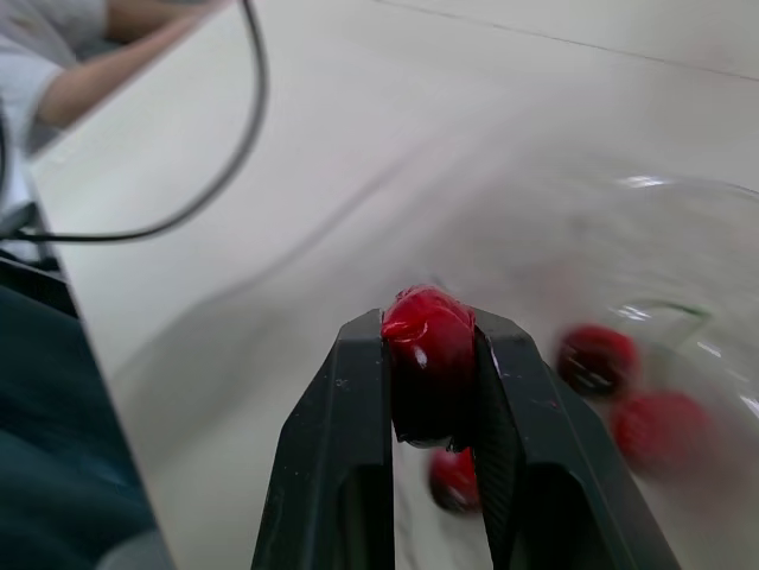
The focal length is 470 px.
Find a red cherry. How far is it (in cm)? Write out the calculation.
Location: (429, 339)
Endpoints: (428, 286), (428, 447)
Size in the image = 447 - 286 = 161 px
Actual size ≈ 2.8 cm
Distance = focal length × actual size / size in the image = 470 × 2.8 / 161 = 8.2 cm
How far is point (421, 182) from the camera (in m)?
0.288
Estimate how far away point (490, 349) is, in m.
0.073
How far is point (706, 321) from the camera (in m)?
0.179
